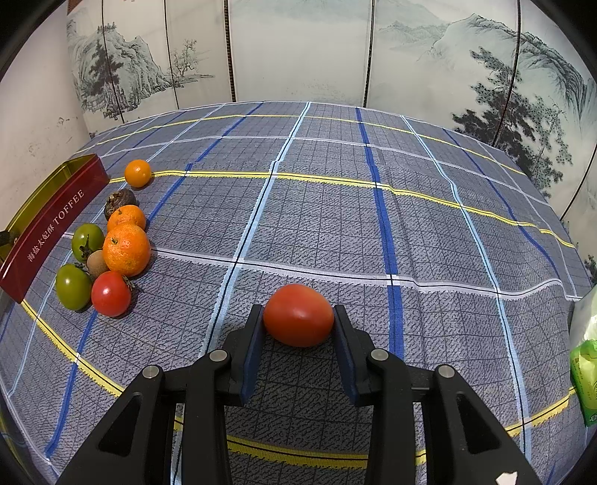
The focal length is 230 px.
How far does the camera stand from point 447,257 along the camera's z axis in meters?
0.15

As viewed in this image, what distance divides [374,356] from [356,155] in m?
0.24

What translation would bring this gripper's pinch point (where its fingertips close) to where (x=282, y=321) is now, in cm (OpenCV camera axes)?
(-0.7, -0.6, -2.9)

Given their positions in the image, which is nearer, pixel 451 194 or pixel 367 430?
pixel 367 430

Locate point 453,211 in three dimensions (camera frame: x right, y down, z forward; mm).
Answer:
(160, -43, 191)

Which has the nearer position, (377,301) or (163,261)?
(377,301)

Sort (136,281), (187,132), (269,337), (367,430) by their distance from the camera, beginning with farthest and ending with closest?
1. (187,132)
2. (136,281)
3. (269,337)
4. (367,430)

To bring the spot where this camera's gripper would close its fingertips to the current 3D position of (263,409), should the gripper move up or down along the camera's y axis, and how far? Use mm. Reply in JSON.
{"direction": "down", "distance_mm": 41}

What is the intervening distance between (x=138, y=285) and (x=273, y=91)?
0.82 m

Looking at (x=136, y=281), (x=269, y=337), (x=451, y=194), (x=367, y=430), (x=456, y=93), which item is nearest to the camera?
(x=367, y=430)

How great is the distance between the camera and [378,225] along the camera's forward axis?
0.574ft

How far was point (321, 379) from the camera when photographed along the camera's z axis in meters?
0.10

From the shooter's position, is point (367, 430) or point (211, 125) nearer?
point (367, 430)

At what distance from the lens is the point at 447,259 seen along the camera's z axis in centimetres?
15.2

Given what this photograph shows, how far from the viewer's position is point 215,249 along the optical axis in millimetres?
160

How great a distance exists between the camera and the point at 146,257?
0.14 meters

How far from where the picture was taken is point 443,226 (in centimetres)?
17.7

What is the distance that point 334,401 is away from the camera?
0.10 m

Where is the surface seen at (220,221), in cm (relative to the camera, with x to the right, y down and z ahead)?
(-6.2, -2.7, 17.9)

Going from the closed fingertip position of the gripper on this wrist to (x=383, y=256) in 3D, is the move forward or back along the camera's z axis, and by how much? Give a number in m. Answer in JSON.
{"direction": "forward", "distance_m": 0.026}

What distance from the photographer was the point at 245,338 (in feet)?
0.28

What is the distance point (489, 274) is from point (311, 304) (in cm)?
16.0

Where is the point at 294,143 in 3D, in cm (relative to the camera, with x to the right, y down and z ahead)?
(-0.3, -14.2, 27.3)

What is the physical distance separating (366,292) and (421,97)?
30.58 inches

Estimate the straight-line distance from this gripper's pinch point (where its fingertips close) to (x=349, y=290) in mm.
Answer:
36

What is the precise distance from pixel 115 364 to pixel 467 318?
0.23 meters

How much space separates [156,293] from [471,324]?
21.7 cm
